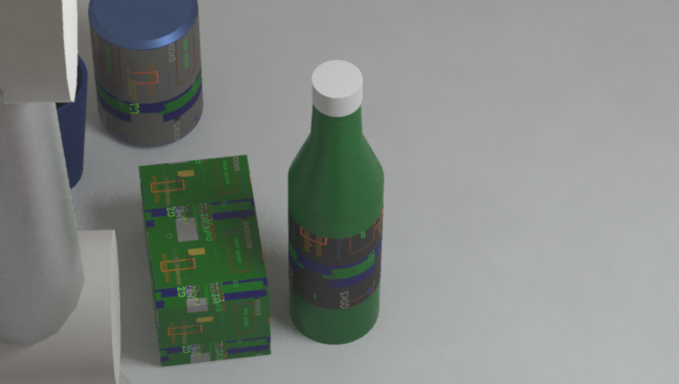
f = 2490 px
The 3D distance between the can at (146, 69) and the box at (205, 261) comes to 0.15 metres.
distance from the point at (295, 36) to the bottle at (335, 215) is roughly 0.31 metres
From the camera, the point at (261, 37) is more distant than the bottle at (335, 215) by 0.28 metres.
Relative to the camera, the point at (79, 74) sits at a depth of 1.66 metres.
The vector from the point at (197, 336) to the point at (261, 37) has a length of 0.29 metres.
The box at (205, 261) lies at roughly 1.60 metres from the camera.
